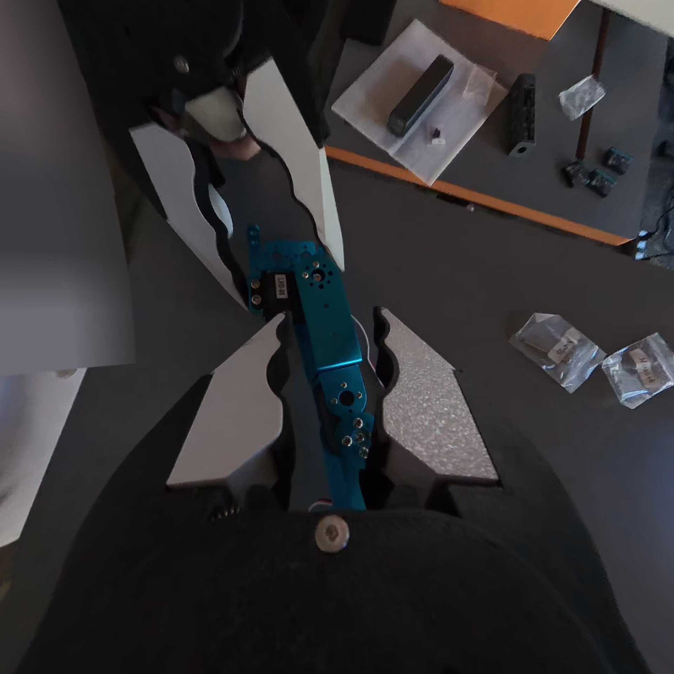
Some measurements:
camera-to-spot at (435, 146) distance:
62.1 cm
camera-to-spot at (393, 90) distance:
63.1 cm
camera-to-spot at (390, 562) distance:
4.7 cm
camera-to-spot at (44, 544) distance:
18.7 cm
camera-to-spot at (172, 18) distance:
11.7 cm
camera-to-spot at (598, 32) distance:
69.1 cm
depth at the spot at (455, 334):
21.9 cm
